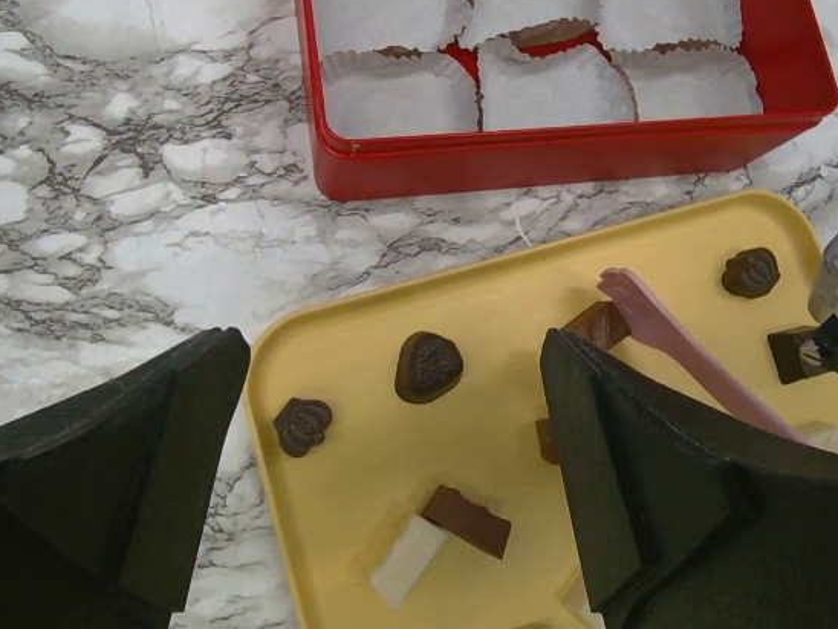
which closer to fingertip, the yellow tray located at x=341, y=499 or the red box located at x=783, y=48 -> the yellow tray
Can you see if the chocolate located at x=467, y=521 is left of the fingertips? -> no
